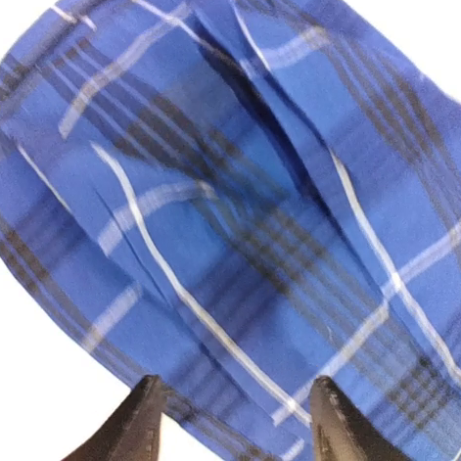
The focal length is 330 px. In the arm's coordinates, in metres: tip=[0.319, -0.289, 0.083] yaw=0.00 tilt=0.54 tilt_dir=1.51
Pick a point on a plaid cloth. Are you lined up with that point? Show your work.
Plaid cloth: pixel (228, 187)
Where the gripper would land: (231, 340)
Offset right in the picture ≈ -0.002 m
Offset up in the picture ≈ 0.078 m
Picture right, in the arm's axes = (cos(yaw), sin(yaw)) = (cos(0.00), sin(0.00)) = (1.000, 0.000)
Picture up, in the arm's axes = (-sin(yaw), cos(yaw)) = (0.000, 1.000)
Move = offset right * picture right + offset up * picture up = -0.002 * (1.000, 0.000) + 0.078 * (0.000, 1.000) = (-0.002, 0.078) m
Goal = tip + move = (0.319, -0.289) + (-0.002, 0.078) = (0.317, -0.211) m
Distance to move = sqrt((-0.002)^2 + 0.078^2) = 0.078 m
Lined up (within 0.02 m)? 0.078 >= 0.02, so no
